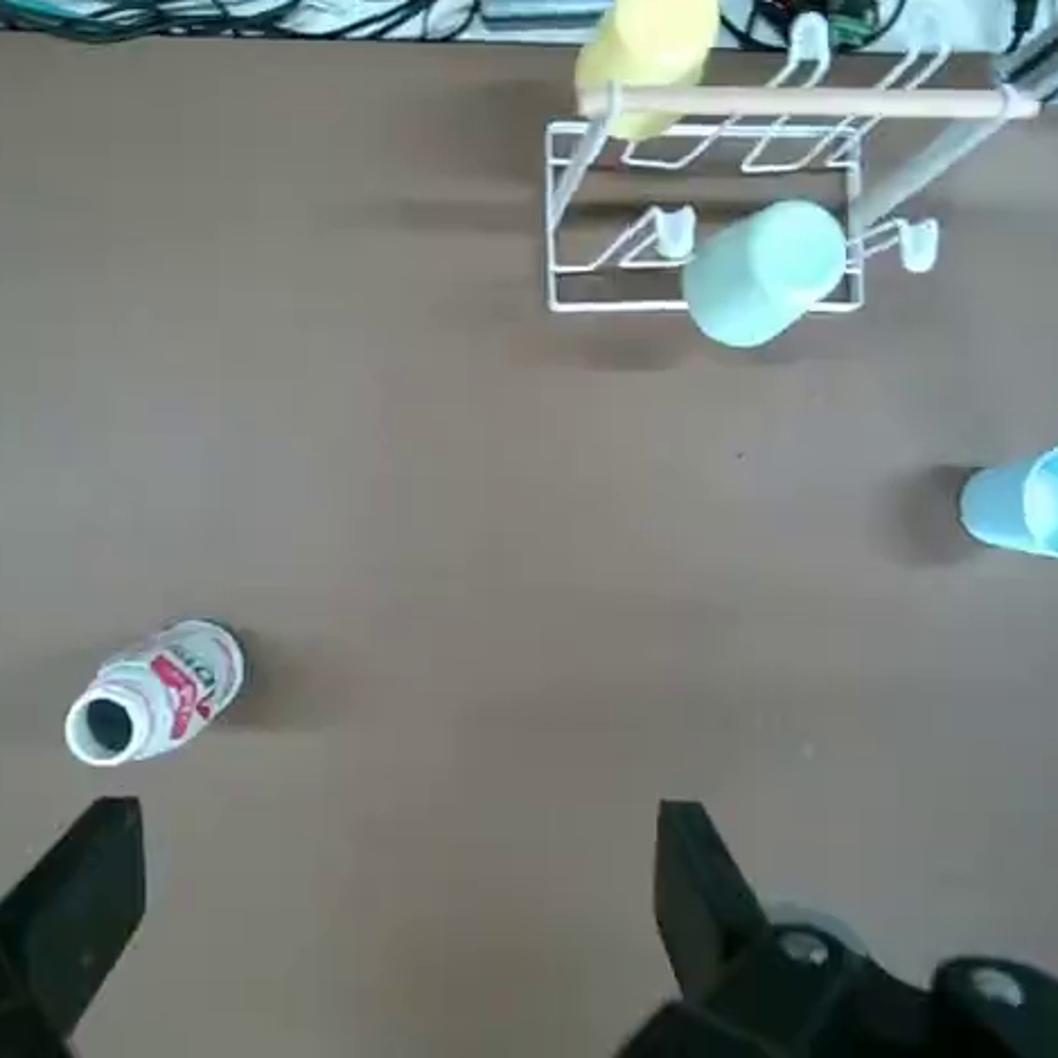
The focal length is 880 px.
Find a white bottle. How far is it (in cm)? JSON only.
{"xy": [161, 691], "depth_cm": 45.4}
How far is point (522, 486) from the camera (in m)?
0.628
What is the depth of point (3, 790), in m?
0.605
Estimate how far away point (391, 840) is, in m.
0.621
